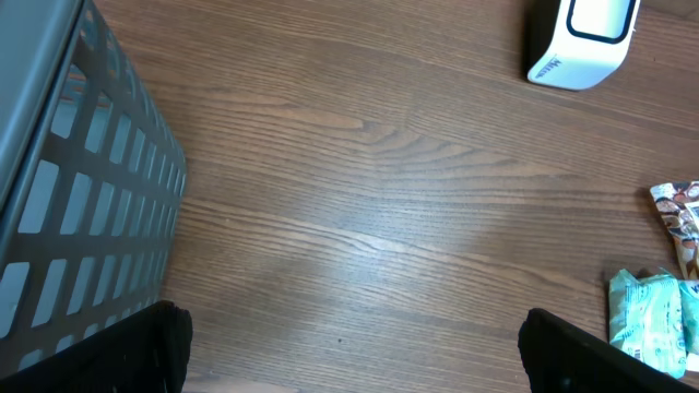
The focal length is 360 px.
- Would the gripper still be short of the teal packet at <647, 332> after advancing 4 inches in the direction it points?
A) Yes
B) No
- A) Yes
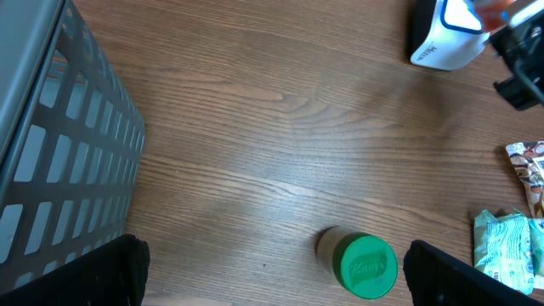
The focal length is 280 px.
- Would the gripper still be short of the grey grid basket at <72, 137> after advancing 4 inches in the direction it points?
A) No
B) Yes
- A) No
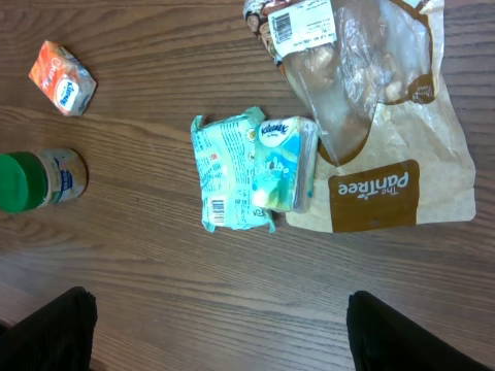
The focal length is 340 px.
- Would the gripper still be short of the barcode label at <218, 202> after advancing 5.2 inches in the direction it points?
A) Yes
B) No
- A) Yes
